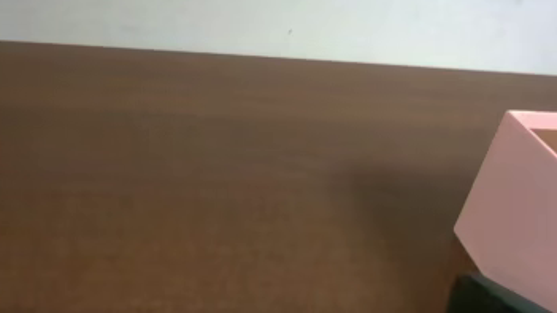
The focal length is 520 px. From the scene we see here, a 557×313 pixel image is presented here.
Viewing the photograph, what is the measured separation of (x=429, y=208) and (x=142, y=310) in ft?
0.775

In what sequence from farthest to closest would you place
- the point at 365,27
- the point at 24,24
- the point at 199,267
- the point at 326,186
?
the point at 365,27
the point at 24,24
the point at 326,186
the point at 199,267

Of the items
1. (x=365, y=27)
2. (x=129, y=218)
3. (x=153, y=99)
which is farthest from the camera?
(x=365, y=27)

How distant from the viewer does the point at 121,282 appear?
308 mm

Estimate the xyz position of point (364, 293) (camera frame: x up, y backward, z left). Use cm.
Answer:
(-8.4, -33.7, -5.1)

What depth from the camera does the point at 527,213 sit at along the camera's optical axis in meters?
0.334

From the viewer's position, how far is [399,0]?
61.3 centimetres

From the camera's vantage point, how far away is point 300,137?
477mm

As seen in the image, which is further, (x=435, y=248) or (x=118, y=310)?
(x=435, y=248)

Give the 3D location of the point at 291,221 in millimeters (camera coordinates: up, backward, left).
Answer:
(-46, -381, -7)

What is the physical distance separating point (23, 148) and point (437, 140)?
375mm

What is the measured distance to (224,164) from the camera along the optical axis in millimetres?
425

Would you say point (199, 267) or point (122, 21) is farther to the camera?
point (122, 21)

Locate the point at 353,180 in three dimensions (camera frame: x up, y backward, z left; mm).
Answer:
(-19, -436, -59)

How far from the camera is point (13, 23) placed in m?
0.541

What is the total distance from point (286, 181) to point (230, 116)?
4.17 inches

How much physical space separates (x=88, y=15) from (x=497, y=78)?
1.629ft

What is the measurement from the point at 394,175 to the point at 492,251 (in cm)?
10.9

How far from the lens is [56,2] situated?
539 mm

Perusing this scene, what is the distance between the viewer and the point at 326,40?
623 millimetres

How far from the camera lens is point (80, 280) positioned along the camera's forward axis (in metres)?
0.303

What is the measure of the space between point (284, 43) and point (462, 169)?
25.2 centimetres

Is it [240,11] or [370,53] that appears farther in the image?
[370,53]
